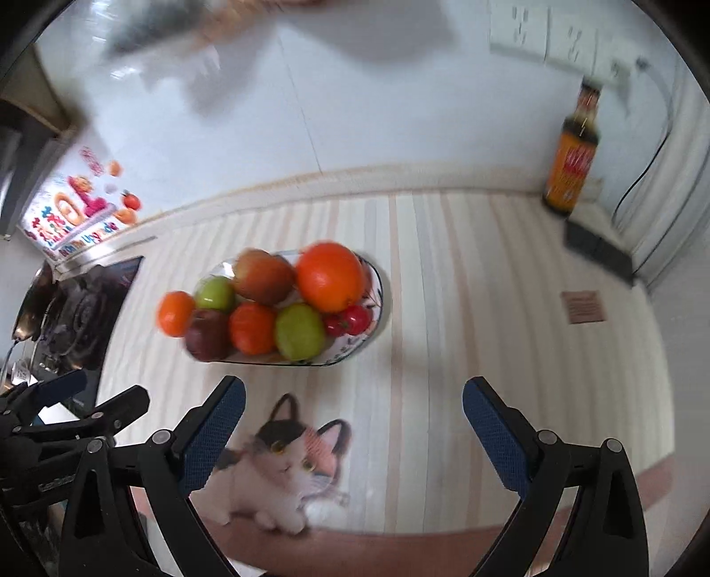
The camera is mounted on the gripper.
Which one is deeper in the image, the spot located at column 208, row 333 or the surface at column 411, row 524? the spot located at column 208, row 333
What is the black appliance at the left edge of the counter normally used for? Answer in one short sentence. It is a stove used for cooking food.
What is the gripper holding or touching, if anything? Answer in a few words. Nothing, it is empty.
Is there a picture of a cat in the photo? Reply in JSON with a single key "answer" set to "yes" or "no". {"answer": "yes"}
